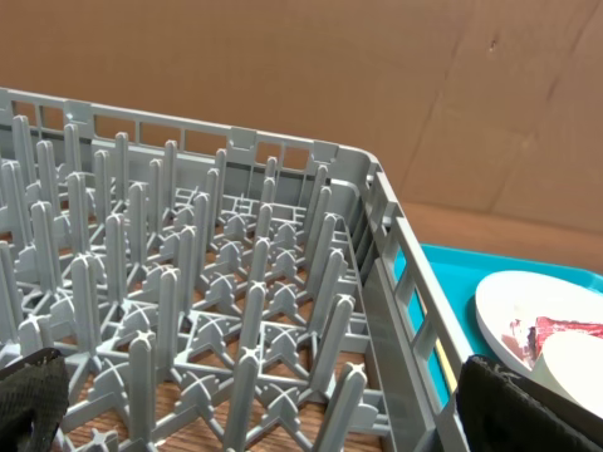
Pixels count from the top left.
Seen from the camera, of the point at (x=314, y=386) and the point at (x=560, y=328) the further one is the point at (x=560, y=328).
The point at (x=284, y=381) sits 10.8 in from the camera.
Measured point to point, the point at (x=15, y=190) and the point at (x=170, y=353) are 8.1 in apart.
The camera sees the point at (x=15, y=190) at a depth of 12.9 in.
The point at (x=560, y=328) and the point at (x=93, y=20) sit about 24.4 in from each other.
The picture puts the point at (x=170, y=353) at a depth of 10.2 in.
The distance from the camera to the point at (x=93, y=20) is 20.0 in.
